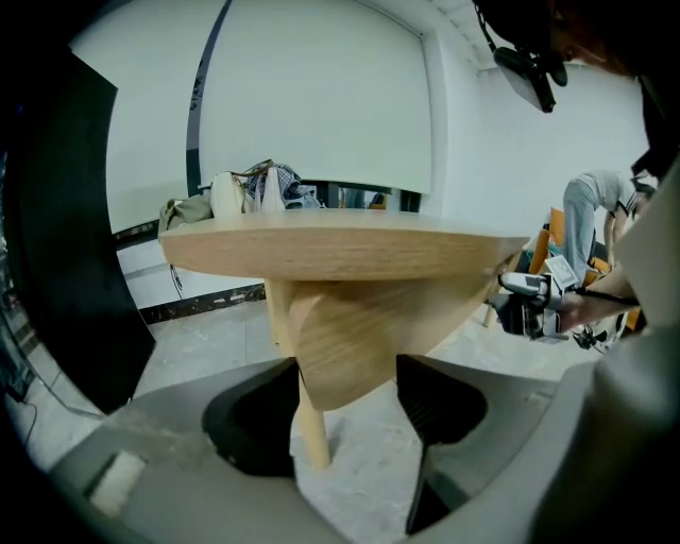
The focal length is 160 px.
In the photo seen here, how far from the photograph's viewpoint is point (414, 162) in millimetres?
1039

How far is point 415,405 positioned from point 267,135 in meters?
1.123

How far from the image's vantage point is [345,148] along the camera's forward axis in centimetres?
84.9

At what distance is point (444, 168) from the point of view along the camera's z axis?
40.44 inches

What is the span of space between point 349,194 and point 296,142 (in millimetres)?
591

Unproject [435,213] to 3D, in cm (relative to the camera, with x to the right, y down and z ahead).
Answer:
(80.7, -54.1, 122.9)

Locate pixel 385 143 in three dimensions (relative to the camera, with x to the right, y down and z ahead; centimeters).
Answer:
(29.7, -91.9, 91.3)

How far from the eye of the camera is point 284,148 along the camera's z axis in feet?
2.394

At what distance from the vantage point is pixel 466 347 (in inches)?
19.23

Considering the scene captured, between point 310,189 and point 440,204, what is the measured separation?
1.060 metres

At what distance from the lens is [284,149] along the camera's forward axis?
2.404ft

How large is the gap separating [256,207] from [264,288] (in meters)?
0.393

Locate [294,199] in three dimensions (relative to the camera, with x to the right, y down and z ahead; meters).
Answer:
(-0.221, -0.350, 0.680)

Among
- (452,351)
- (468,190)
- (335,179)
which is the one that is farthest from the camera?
(468,190)

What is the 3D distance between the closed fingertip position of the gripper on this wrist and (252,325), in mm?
647

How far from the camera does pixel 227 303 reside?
690 millimetres

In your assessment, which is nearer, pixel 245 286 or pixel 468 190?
pixel 245 286

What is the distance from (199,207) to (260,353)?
2.189 ft

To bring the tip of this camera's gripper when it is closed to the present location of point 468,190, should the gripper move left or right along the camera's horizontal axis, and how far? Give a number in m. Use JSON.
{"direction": "right", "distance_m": 1.223}

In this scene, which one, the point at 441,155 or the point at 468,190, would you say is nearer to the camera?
the point at 441,155

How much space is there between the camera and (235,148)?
63.0 cm

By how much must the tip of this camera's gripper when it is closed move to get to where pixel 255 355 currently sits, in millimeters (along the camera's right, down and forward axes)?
(-304, 222, 360)

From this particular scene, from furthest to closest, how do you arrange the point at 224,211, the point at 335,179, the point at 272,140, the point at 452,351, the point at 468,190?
the point at 468,190 → the point at 335,179 → the point at 272,140 → the point at 224,211 → the point at 452,351

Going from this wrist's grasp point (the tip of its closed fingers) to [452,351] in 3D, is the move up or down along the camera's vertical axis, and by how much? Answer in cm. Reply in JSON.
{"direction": "down", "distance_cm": 22.8}

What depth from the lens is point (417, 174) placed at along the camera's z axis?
3.583 feet

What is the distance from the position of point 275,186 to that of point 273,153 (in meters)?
0.392
